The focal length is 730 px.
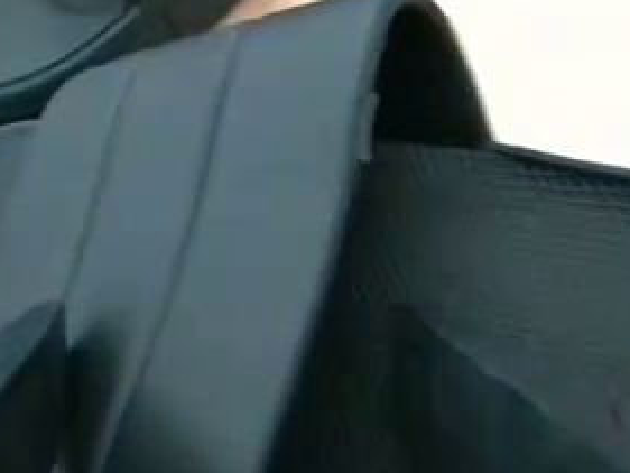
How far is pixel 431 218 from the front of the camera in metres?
0.12

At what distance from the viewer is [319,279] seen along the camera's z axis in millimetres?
88

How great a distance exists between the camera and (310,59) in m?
0.10

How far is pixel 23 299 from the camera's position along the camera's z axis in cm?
11.1

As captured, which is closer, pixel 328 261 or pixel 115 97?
pixel 328 261

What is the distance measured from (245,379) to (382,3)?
0.05 m

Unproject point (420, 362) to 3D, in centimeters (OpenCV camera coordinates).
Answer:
(1.3, 1.6, 10.0)

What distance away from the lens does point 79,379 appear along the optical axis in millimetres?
97

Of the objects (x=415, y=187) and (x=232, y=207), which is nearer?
(x=232, y=207)

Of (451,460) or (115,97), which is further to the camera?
(115,97)

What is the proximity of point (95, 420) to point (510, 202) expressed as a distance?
0.231 ft

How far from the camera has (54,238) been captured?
111 mm

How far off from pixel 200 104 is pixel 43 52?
0.336ft

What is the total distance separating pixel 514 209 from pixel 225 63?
0.05m

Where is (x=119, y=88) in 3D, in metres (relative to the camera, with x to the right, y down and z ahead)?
(-0.033, -0.025, 0.117)

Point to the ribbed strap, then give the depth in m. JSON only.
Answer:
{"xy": [267, 182], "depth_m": 0.095}

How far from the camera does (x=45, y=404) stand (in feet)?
0.28

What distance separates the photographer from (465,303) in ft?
0.37
